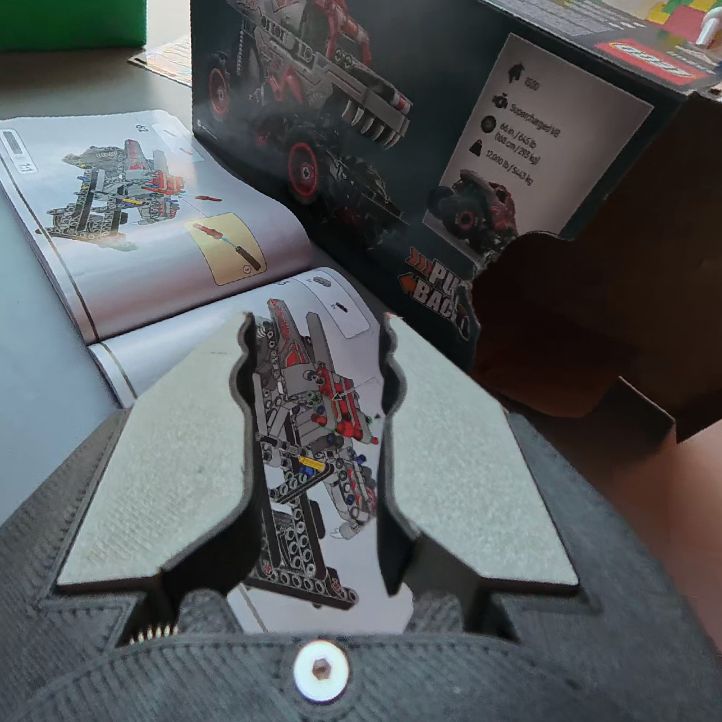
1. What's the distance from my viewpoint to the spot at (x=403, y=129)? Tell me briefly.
That's 20.2cm.
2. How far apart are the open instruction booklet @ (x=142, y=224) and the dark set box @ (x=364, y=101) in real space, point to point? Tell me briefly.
About 12.4cm, straight-line.
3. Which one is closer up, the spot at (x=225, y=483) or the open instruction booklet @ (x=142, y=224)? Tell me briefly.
The spot at (x=225, y=483) sits closer.
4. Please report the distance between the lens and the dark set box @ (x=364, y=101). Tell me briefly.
Approximately 20.9cm.
